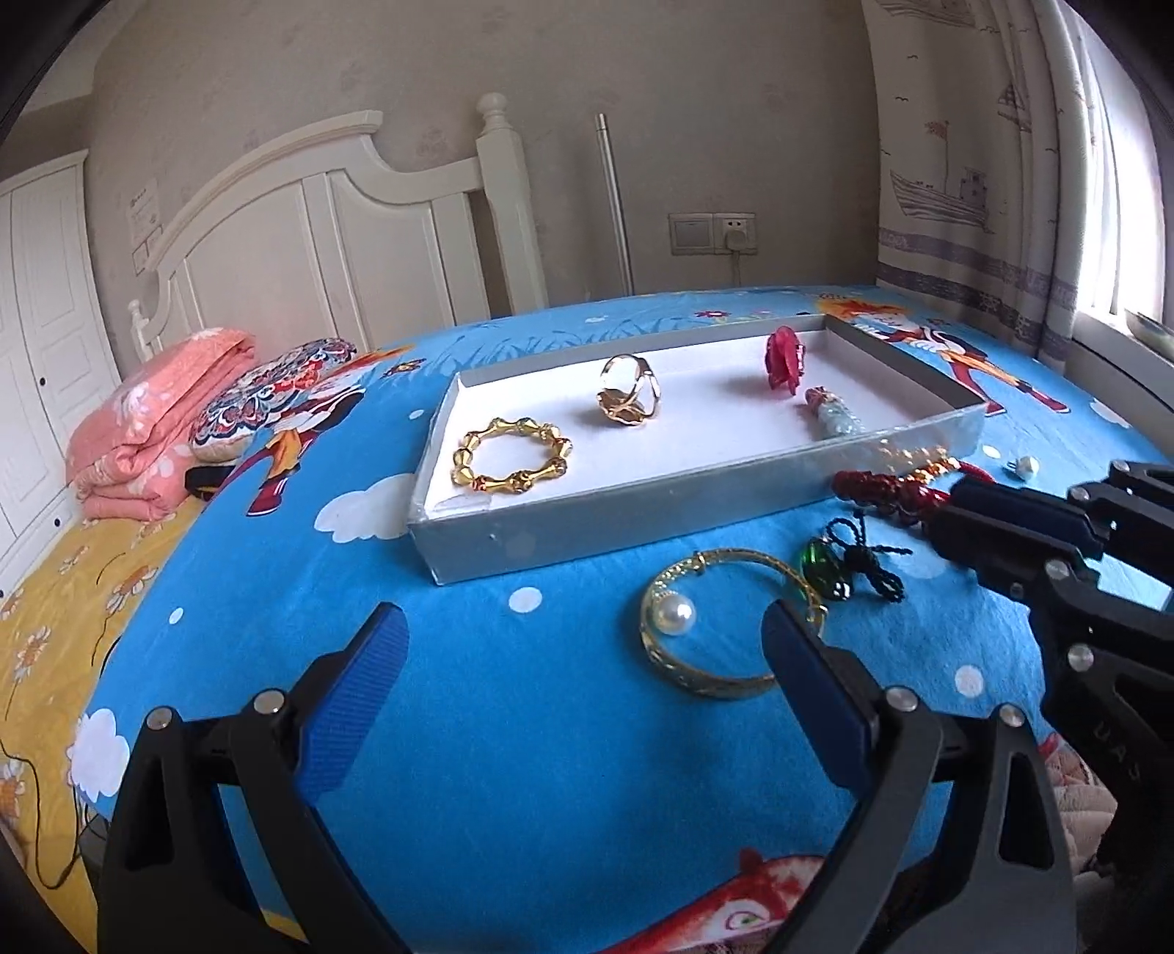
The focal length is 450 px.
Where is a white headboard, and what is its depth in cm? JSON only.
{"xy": [307, 240], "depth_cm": 80.4}
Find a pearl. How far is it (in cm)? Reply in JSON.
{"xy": [674, 614], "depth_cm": 14.3}
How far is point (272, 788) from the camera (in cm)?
4.4
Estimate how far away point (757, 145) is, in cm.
65.6
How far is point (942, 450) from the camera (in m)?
0.179
